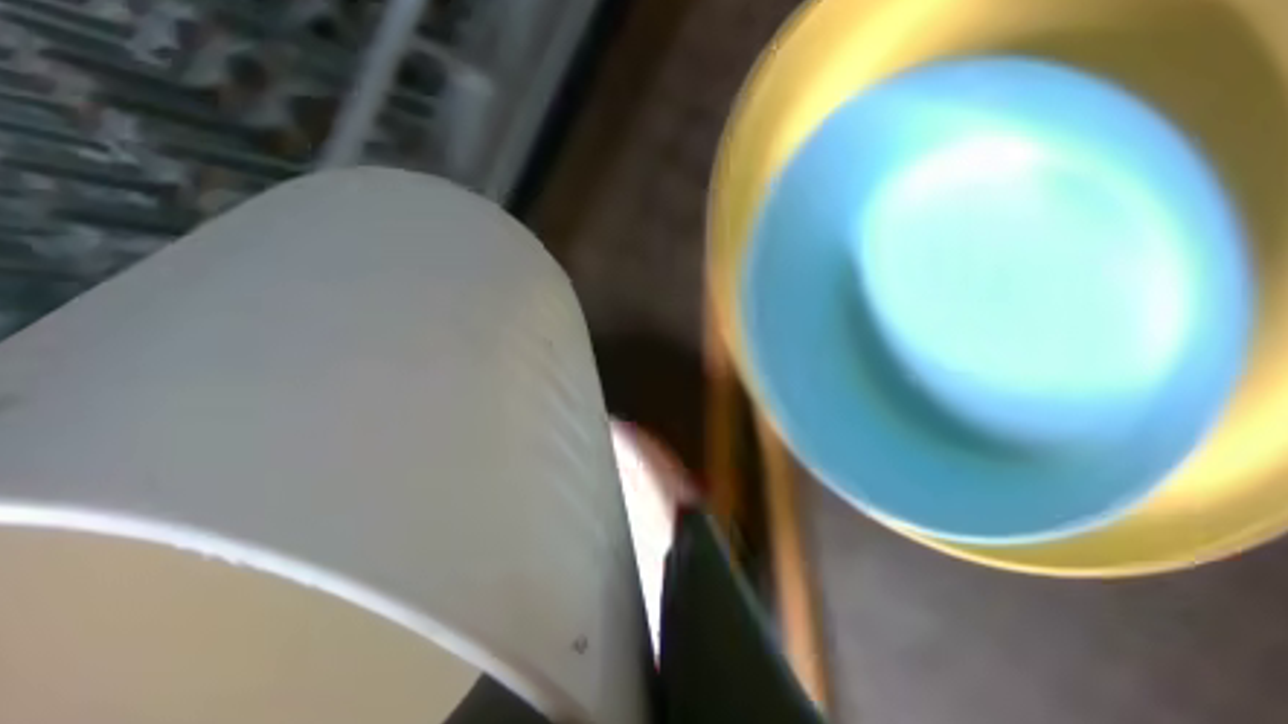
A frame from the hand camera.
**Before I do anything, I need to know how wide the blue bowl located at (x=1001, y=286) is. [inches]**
~4.7 inches

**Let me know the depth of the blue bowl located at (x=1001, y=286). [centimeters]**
~27.1 centimeters

